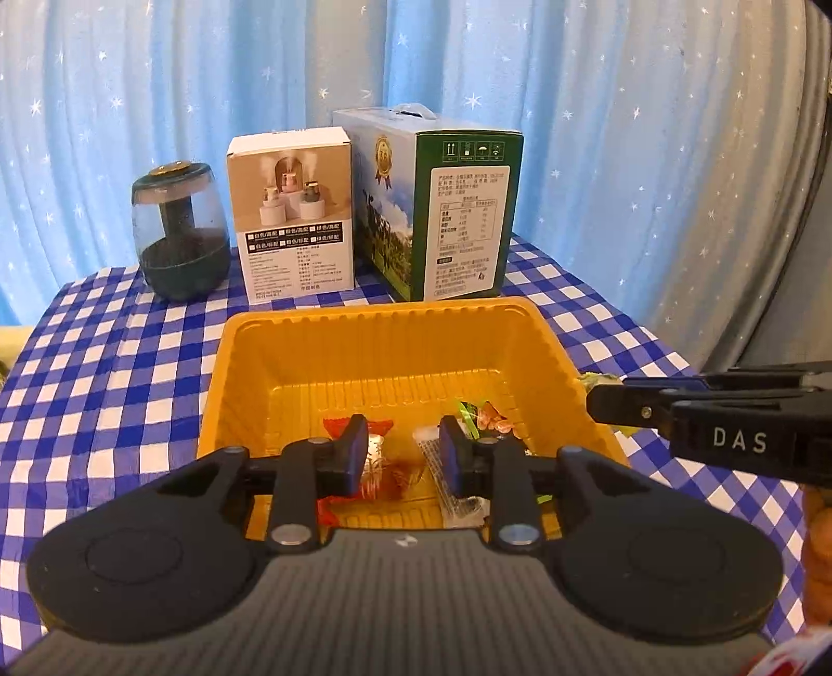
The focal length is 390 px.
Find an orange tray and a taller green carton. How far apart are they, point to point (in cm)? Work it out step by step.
Orange tray: at (403, 362), depth ≈ 34.6 cm
Taller green carton: at (434, 184), depth ≈ 34.5 cm
Offset in the image plane ≈ 16.8 cm
Depth offset = 34.6 - 34.5 = 0.1 cm
Straight-line distance = sqrt(offset in the image plane^2 + depth offset^2) = sqrt(16.8^2 + 0.1^2) = 16.8 cm
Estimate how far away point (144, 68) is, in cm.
45.2
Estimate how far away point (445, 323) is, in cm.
33.6
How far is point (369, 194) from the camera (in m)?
0.442
